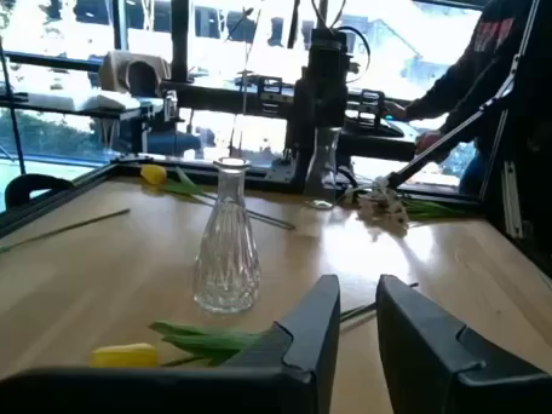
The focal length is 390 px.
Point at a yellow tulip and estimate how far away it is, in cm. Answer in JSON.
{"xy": [138, 355], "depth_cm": 27.8}
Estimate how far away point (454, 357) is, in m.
0.060
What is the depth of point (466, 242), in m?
0.643
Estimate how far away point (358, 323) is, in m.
0.394
